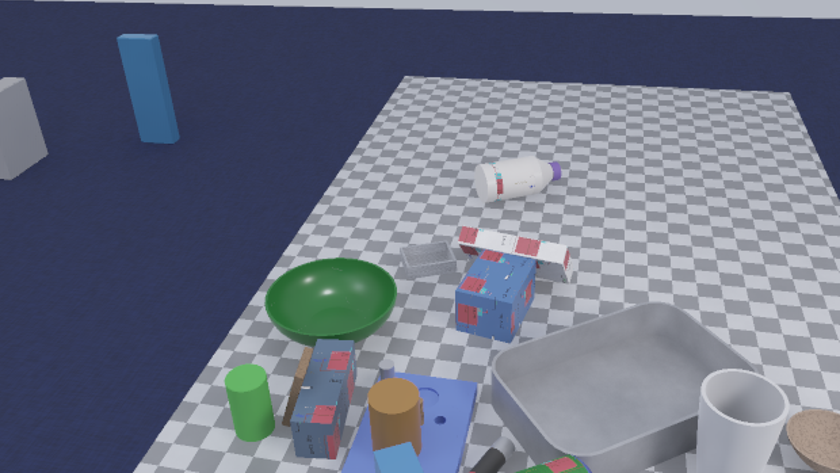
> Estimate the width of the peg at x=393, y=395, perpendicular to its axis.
0.051 meters.
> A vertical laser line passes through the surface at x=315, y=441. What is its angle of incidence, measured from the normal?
90 deg.
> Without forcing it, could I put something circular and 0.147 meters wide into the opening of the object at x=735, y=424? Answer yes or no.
No.
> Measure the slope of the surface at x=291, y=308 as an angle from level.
39 deg.
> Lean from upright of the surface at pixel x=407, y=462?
90 deg.
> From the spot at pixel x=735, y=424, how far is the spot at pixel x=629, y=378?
0.203 meters.
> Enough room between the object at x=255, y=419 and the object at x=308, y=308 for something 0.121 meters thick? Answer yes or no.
No.
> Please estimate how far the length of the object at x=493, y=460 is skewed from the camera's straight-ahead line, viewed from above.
37 deg.
